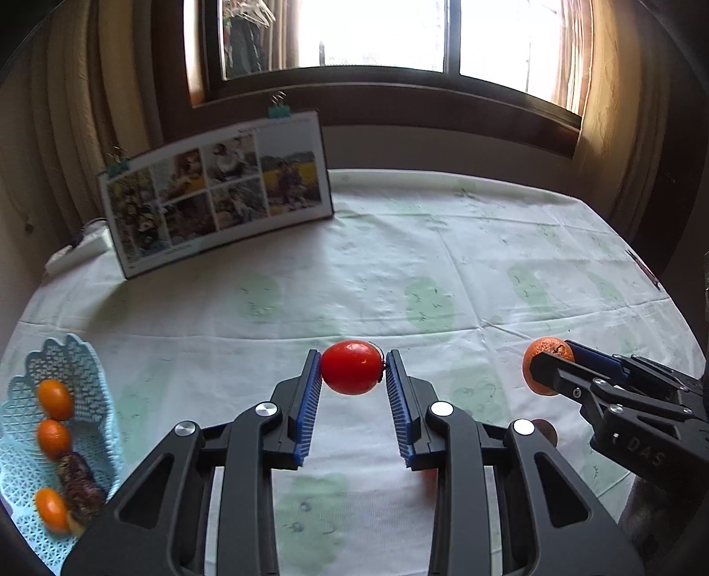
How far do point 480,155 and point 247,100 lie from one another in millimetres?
640

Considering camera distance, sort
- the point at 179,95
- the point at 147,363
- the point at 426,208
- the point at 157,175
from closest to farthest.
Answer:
the point at 147,363, the point at 157,175, the point at 426,208, the point at 179,95

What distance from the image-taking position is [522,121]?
566 millimetres

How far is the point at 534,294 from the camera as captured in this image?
0.240 m

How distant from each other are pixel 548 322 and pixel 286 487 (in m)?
0.259

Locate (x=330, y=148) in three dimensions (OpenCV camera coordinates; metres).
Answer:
(-0.054, -0.360, 0.623)

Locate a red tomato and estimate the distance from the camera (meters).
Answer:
(351, 367), 0.108 meters

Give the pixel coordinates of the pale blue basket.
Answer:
(66, 367)

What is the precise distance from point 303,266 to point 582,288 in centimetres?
33.3

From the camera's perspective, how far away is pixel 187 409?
0.522ft

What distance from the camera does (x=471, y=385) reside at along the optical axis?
17.6 centimetres

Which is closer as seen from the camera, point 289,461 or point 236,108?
point 289,461

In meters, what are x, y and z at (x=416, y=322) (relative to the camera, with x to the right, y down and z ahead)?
(0.053, 0.026, 0.220)

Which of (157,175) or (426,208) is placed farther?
(426,208)

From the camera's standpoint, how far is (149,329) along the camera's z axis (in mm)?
210

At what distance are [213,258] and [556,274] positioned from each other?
1.351ft

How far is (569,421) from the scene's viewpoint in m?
0.142

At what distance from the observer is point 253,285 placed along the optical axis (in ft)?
0.833

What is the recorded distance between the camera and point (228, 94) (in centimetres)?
58.1
